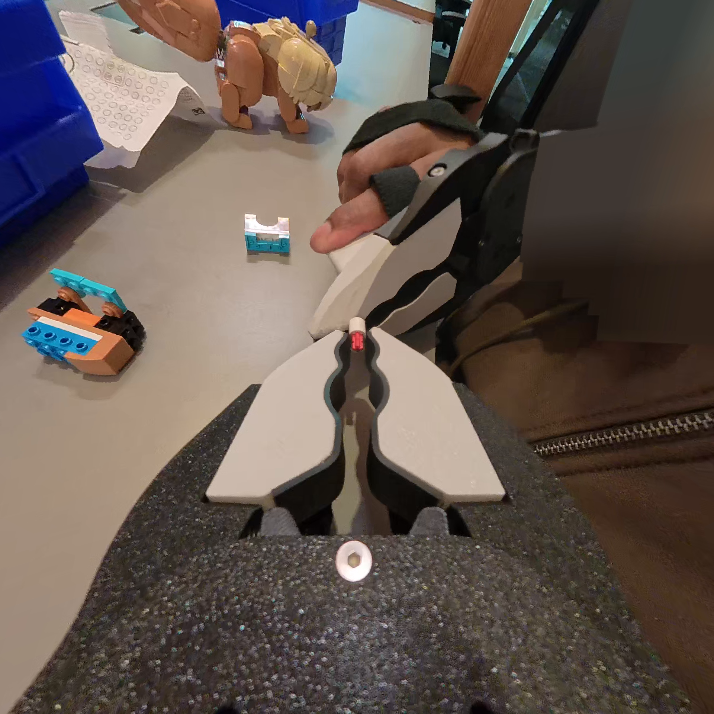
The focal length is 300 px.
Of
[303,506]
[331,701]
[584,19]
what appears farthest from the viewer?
[584,19]

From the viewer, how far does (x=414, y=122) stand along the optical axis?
160 mm

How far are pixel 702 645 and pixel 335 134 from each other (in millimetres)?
464

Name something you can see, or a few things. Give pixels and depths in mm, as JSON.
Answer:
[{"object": "grey counter", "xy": [216, 309], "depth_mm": 199}, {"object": "blue bin", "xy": [35, 127], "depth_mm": 176}, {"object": "tan brick animal", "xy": [276, 73], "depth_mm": 301}, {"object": "small peg", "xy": [356, 337], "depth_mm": 133}]

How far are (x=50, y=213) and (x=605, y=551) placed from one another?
370 mm

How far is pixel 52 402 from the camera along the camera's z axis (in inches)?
5.94

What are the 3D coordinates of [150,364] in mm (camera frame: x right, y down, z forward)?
(-118, 4, 171)

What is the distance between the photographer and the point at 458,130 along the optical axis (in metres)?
0.158

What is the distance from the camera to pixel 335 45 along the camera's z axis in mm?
590

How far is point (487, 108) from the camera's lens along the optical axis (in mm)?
1257

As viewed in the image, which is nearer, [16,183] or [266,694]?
[266,694]

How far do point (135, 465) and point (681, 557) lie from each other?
217 mm

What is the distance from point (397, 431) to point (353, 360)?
0.123 metres

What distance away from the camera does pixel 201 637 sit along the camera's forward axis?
1.64 inches

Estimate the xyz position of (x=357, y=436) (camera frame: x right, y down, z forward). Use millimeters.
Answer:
(0, 46, 173)

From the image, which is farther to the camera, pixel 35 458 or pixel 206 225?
pixel 206 225

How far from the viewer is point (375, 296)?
0.469 feet

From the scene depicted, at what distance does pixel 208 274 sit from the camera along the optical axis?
0.697 ft
